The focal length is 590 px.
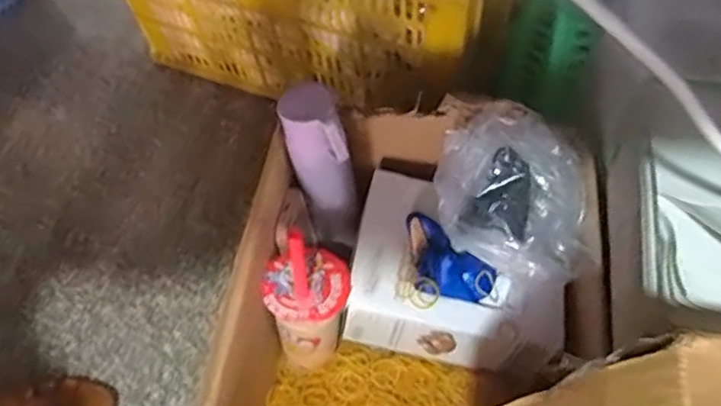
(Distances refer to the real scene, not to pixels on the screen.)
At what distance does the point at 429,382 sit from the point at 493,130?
0.907ft

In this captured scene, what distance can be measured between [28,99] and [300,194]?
2.092ft

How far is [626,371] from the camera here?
0.270 m

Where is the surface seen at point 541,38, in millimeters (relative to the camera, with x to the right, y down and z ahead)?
(280, -254, 910)

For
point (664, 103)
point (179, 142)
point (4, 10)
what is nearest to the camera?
point (664, 103)

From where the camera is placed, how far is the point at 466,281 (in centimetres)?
61.1

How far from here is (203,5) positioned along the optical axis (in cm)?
86.4

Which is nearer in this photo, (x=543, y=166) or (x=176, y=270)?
(x=543, y=166)

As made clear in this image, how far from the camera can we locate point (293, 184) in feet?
2.161

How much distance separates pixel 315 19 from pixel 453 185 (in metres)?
0.327

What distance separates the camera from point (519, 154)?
0.573 metres

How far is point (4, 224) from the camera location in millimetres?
872

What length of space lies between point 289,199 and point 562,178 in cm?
28.9

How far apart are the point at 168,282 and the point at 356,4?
0.448m

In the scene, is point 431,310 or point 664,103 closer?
point 664,103

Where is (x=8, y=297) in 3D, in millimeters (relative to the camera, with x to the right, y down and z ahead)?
(-487, 130, 814)

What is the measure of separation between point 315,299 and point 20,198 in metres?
0.573

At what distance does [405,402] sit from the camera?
0.618 meters

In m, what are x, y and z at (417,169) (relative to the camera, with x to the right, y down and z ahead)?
(0.068, -0.041, 0.704)

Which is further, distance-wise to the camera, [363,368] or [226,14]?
[226,14]

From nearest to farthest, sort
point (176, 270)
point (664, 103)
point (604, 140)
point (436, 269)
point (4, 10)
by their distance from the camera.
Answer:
point (664, 103) → point (604, 140) → point (436, 269) → point (176, 270) → point (4, 10)

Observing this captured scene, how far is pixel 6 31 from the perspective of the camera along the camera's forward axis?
3.650 ft

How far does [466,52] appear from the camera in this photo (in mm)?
953
